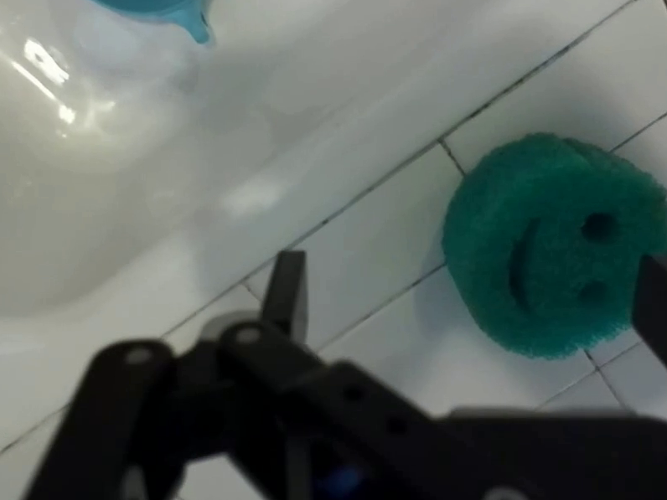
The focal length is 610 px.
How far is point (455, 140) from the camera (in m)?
0.275
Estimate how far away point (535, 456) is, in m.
0.087
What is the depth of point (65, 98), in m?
0.429
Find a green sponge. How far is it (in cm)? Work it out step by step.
Position in the image: (561, 249)
Opposite edges: (487, 335), (615, 155)
Apparent span = sqrt((615 - 487)**2 + (335 - 155)**2) = 221 px
Real span ~ 9.3 cm
Depth = focal length * real span / apparent span = 610 * 9.3 / 221 = 25.7 cm
